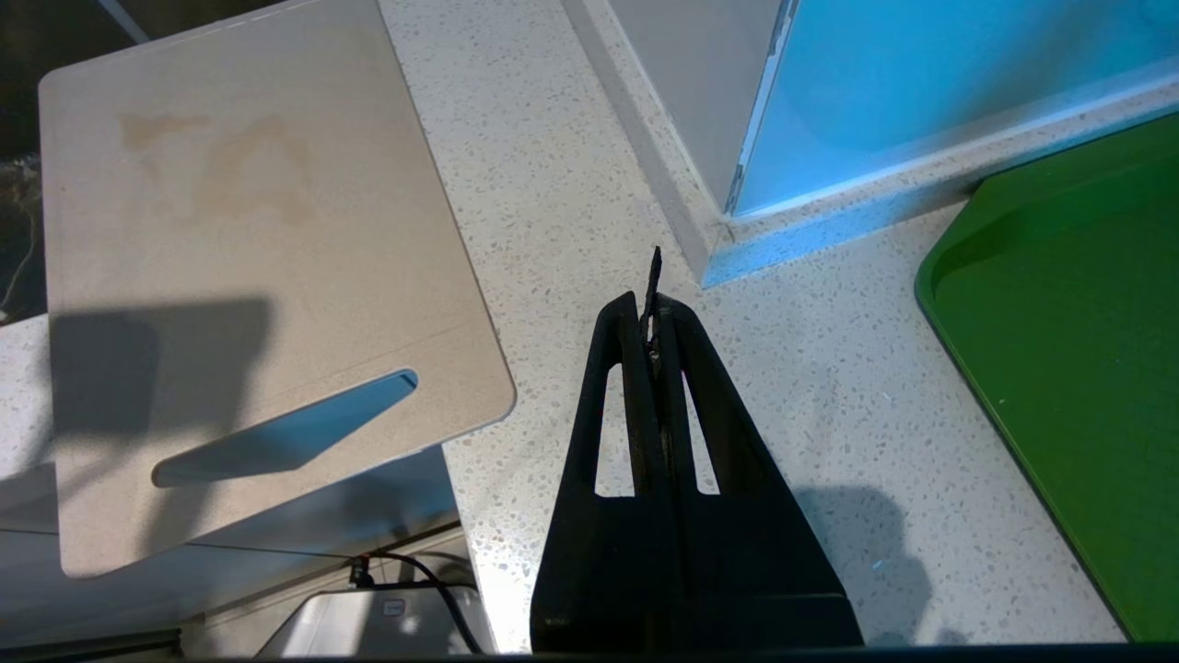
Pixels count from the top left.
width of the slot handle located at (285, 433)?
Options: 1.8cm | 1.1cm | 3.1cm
3.1cm
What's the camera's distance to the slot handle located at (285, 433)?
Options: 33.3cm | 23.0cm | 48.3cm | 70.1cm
33.3cm
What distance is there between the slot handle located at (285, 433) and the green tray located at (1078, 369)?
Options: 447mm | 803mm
447mm
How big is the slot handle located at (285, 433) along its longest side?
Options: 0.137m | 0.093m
0.137m
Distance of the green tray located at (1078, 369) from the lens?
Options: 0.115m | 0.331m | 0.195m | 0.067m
0.331m
